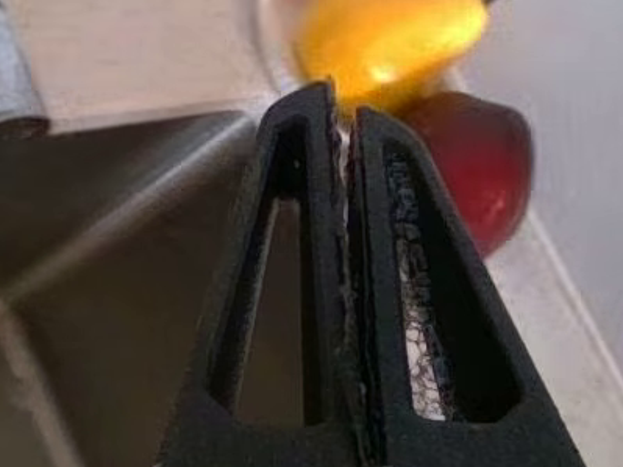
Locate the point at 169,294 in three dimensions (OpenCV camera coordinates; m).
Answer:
(-0.076, 0.032, 0.537)

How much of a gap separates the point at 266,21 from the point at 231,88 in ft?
0.224

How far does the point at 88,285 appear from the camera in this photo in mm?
555

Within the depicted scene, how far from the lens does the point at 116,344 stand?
1.837 feet

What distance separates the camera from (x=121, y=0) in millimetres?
441

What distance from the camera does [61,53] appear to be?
39.4cm

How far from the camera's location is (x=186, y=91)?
458mm

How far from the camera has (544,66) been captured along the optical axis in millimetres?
569

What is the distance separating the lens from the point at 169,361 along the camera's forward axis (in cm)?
54.8

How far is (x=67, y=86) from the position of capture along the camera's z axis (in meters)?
0.390

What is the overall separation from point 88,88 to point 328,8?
7.82 inches

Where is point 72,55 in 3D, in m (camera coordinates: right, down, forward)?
(-0.097, -0.072, 0.399)

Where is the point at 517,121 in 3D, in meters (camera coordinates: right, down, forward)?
(0.105, -0.059, 0.532)

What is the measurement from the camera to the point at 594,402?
1.880ft
